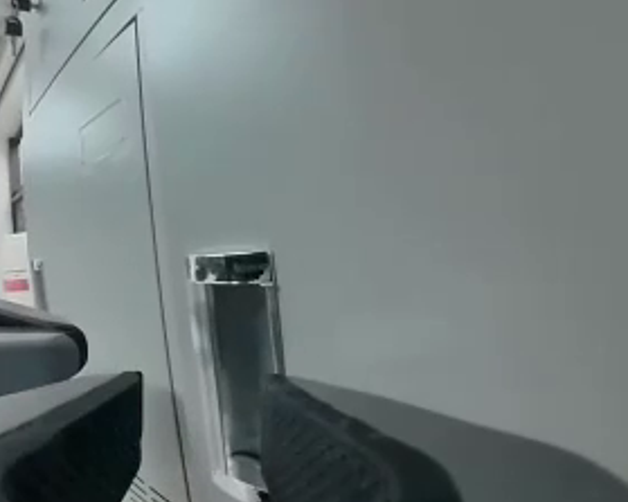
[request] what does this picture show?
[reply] a gripper's dark-tipped fingers are close to a shiny, recessed metal handle on a plain grey cabinet-like panel.
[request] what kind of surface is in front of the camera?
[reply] a smooth grey panel
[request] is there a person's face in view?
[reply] no, there's no face in view.
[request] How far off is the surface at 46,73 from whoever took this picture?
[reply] roughly 251 mm
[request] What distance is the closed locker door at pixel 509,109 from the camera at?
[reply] roughly 84 mm
